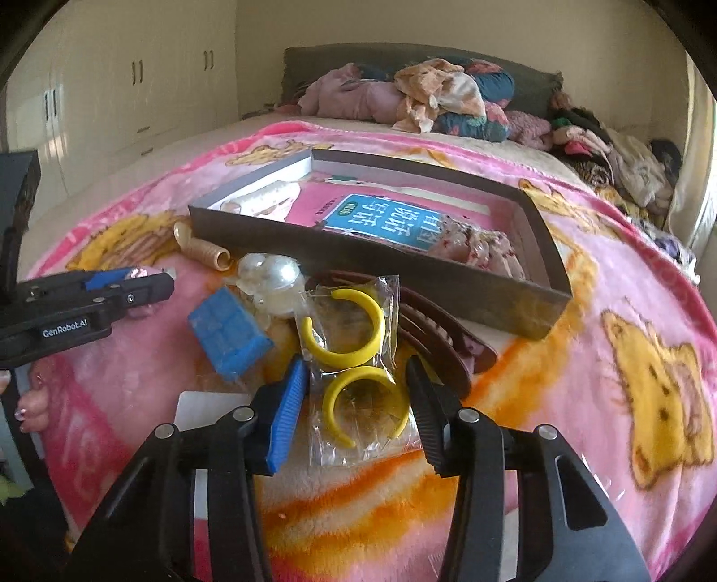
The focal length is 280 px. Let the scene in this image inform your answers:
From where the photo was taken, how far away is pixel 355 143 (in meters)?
0.54

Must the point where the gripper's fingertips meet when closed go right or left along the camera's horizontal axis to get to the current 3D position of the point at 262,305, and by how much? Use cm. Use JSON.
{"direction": "left", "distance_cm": 5.1}

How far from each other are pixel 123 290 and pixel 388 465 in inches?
6.77

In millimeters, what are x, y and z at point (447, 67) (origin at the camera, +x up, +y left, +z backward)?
(1007, -408, -860)

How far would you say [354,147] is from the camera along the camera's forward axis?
1.700 feet

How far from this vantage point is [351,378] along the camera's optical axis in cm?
10.2

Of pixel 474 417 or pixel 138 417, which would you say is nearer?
pixel 474 417

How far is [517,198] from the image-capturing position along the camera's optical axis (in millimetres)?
289

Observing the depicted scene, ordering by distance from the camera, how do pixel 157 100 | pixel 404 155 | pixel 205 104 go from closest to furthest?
pixel 404 155 < pixel 157 100 < pixel 205 104

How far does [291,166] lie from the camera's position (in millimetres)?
332

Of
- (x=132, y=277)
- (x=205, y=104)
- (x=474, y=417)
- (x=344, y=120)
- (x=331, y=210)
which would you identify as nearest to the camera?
(x=474, y=417)

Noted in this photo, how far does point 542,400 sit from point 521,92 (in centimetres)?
203.1

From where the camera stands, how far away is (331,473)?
0.326ft

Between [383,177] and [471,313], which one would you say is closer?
[471,313]

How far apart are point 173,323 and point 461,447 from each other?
0.18 meters

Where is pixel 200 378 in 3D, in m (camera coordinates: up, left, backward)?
(-0.046, 0.085, -0.128)

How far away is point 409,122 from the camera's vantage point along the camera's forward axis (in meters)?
0.92

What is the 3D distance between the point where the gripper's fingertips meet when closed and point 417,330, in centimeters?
3.4

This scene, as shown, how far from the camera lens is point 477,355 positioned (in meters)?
0.11

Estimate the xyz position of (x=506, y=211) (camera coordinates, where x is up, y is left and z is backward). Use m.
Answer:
(0.104, -0.190, -0.300)

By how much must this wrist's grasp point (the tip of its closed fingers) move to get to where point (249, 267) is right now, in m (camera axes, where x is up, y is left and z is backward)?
(0.051, 0.061, -0.018)

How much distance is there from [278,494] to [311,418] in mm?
38

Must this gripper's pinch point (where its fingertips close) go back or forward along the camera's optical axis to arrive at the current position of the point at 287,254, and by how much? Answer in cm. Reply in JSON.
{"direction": "forward", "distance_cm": 5.8}

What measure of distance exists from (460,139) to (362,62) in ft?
4.29

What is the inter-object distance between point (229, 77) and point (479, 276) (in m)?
3.16

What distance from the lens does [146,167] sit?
64.2 centimetres
